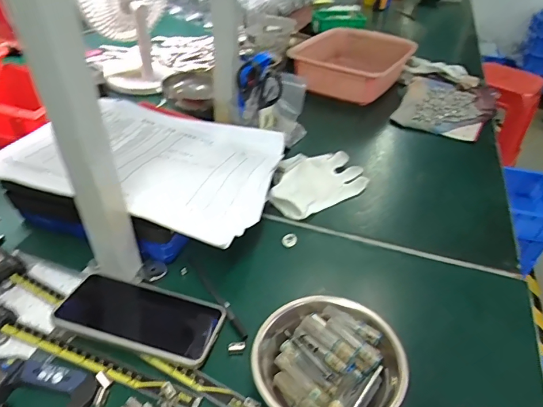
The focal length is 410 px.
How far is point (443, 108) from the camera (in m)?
0.819
